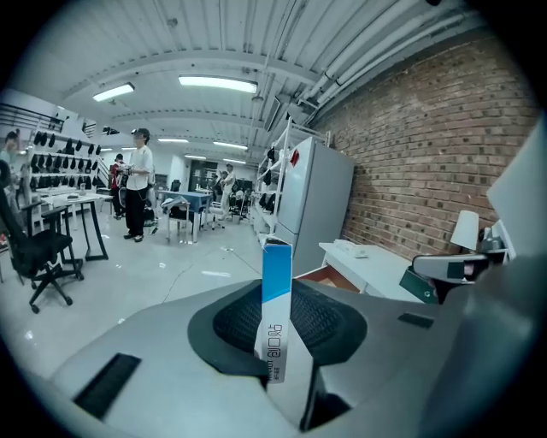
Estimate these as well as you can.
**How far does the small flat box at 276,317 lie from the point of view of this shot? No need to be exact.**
~0.09 metres

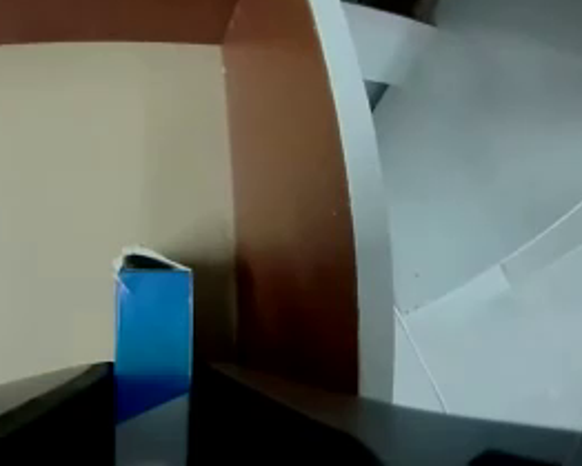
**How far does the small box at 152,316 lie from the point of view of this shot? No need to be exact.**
~0.09 metres

